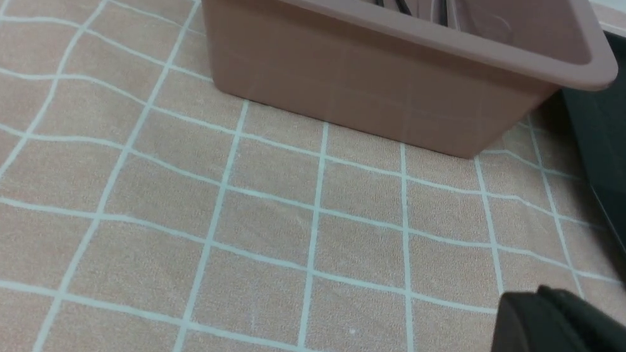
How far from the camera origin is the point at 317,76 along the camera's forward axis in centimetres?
30.3

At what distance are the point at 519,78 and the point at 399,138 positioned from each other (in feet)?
0.27

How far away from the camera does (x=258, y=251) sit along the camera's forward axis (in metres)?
0.26

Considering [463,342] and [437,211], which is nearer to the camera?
[463,342]

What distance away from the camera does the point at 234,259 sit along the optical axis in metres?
0.25

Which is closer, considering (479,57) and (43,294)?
(43,294)

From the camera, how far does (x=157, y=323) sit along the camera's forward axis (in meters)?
0.22

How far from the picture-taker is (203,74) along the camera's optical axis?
0.34 meters

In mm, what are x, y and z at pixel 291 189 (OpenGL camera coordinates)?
(-11, -7, -294)

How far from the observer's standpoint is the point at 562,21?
1.087 feet

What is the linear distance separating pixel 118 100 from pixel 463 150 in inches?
7.75

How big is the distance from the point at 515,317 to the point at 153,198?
0.645 ft

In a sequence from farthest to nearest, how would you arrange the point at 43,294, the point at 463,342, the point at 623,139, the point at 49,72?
1. the point at 623,139
2. the point at 49,72
3. the point at 463,342
4. the point at 43,294

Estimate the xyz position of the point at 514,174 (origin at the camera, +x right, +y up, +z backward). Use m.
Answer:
(0.124, 0.001, -0.354)

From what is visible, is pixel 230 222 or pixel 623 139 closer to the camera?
pixel 230 222

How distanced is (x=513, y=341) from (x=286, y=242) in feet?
0.57

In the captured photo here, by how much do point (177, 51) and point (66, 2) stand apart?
70mm

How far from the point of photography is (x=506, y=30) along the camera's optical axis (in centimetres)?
39.6

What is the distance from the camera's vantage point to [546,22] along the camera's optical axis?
0.35m

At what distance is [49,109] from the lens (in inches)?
11.13

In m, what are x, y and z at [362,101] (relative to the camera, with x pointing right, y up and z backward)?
(0.027, 0.041, -0.315)

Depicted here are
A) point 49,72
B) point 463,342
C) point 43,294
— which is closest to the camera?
point 43,294

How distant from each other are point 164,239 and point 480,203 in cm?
17.8
